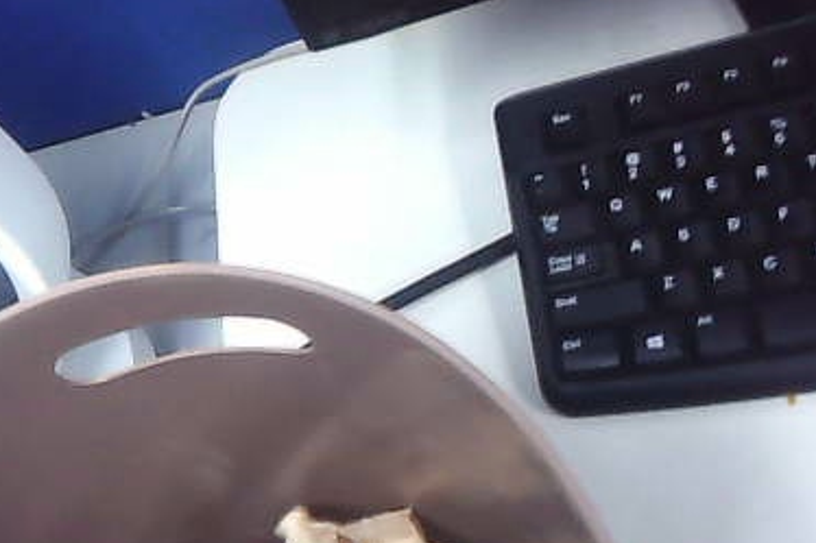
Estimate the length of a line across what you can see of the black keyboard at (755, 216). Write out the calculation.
True span ≈ 14.7 cm
Edge pixels: (726, 40), (785, 390)
Span in the image = √((785 − 726)² + (390 − 40)²) = 355 px
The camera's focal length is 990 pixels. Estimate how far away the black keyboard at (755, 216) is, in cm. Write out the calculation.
Distance = focal length × true span / span in the image = 990 × 14.7 / 355 = 41.0 cm
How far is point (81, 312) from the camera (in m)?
0.225
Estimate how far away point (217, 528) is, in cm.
36.2
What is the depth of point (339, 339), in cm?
21.9
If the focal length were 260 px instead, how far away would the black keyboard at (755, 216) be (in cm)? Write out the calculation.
Distance = focal length × true span / span in the image = 260 × 14.7 / 355 = 10.8 cm
